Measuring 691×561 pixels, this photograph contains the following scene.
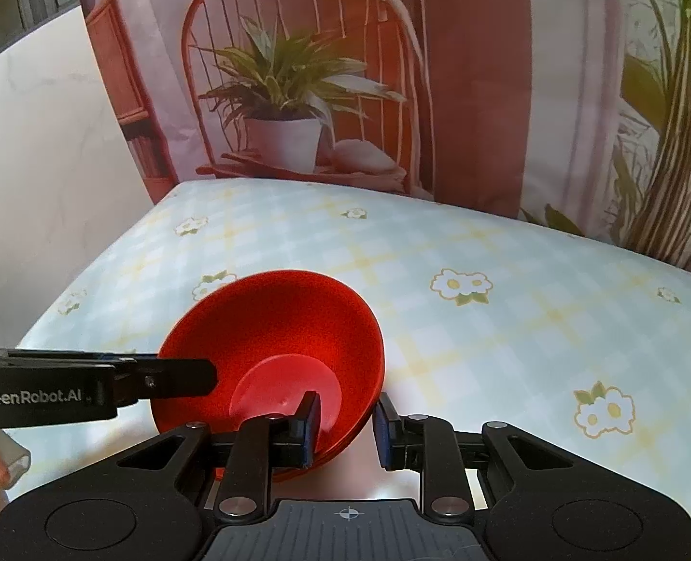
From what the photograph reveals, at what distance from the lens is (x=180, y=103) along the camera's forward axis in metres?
0.560

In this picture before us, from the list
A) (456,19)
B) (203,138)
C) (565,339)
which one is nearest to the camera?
(565,339)

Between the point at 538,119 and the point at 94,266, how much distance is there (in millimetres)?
547

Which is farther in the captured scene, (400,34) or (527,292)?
(400,34)

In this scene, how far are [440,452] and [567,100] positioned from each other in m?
0.366

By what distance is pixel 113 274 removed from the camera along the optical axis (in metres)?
0.360

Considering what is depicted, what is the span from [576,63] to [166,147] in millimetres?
725

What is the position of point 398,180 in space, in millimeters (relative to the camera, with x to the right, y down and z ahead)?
(69, -133, 463)

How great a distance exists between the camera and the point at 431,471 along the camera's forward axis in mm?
65

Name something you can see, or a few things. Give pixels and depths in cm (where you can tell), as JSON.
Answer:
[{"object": "chair", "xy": [303, 99], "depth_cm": 44.4}, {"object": "white wall", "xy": [38, 171]}]

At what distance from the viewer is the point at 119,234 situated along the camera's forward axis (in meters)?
0.906

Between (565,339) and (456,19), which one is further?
(456,19)

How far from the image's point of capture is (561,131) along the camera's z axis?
30.6 cm

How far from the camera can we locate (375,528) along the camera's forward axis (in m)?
0.049

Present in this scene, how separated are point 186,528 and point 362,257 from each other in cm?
27.4

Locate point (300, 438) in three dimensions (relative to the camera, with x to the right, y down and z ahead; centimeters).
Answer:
(-1.2, 4.2, 8.9)

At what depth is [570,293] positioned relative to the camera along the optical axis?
0.806 ft

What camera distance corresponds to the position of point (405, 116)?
396 millimetres
